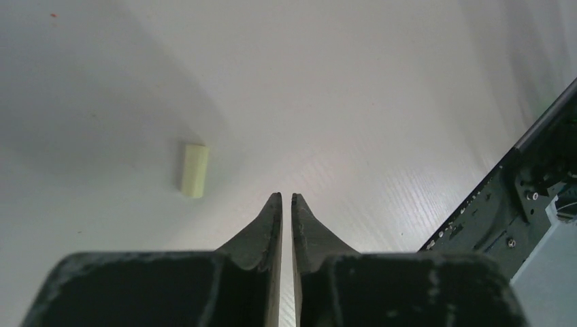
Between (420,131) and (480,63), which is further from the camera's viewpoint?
(480,63)

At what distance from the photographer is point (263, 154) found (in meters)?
0.191

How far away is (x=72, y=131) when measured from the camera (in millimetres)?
147

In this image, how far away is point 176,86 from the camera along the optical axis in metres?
0.165

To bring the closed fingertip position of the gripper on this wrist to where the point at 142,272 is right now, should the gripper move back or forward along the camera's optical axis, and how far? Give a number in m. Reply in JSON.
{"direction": "back", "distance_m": 0.116}

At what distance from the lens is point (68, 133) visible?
0.147 m

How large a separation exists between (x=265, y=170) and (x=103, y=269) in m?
0.159

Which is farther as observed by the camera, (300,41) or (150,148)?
(300,41)

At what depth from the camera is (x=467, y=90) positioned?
0.265m

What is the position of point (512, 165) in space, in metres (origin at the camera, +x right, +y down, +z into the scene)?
(0.230, 0.001, 0.299)

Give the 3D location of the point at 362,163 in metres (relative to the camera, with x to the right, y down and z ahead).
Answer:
(0.055, -0.001, 0.224)

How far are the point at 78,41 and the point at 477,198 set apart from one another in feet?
1.099

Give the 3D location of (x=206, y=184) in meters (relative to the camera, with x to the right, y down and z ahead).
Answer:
(-0.051, 0.012, 0.178)

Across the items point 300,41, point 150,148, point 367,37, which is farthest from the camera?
point 367,37

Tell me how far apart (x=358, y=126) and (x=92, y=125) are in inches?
6.64

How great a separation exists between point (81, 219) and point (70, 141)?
0.041 m

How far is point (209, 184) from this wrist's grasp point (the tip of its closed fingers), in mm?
56

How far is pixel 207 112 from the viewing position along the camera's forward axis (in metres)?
0.174

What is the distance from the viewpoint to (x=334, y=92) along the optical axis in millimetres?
208

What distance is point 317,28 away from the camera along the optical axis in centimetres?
19.7

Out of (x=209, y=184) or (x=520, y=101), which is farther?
(x=520, y=101)

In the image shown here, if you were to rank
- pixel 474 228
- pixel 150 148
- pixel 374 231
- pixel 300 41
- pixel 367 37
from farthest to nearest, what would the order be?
1. pixel 474 228
2. pixel 374 231
3. pixel 367 37
4. pixel 300 41
5. pixel 150 148

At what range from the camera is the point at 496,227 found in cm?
29.9

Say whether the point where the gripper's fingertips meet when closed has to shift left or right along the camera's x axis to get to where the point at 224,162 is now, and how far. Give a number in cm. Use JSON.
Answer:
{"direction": "left", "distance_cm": 3.9}

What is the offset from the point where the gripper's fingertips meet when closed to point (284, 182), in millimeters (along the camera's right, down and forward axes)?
(-2, -6, 49)

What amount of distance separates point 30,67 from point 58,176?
0.053 m

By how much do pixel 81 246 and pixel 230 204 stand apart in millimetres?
81
